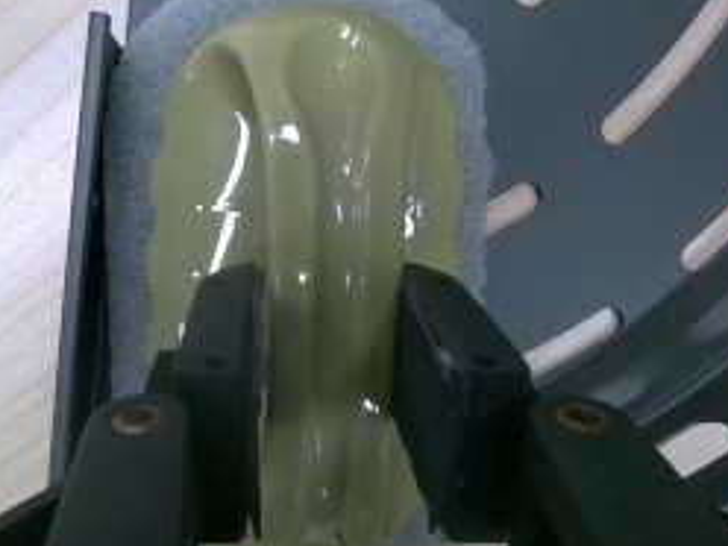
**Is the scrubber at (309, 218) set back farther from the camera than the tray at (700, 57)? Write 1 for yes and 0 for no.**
0

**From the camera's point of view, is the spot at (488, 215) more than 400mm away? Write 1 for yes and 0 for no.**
0

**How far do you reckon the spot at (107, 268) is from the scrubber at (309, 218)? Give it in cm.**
5cm

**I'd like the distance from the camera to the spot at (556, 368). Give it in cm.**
18cm

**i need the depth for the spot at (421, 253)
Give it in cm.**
11cm

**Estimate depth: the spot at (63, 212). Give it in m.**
0.14m

